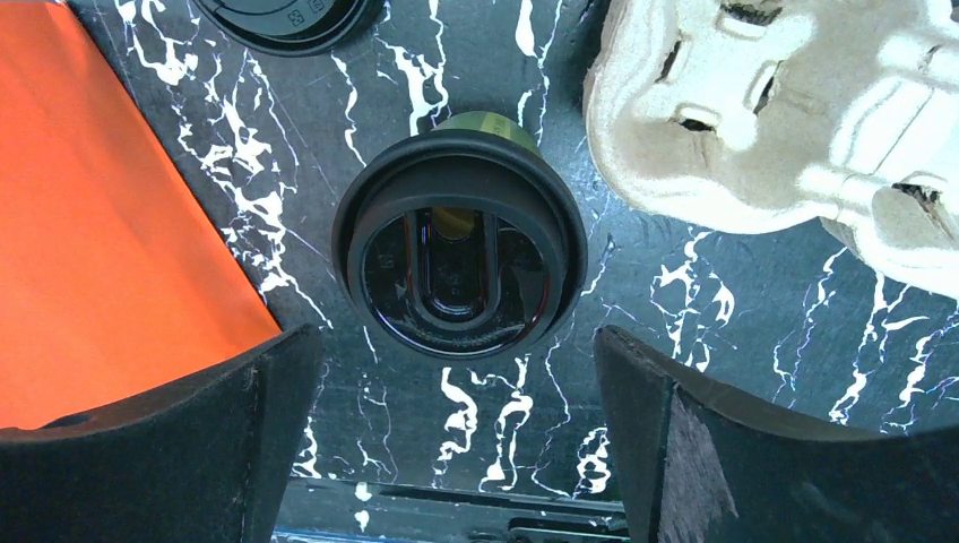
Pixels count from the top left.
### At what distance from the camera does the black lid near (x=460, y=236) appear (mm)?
Around 157 millimetres.

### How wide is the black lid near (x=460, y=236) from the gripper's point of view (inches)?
Around 3.4 inches.

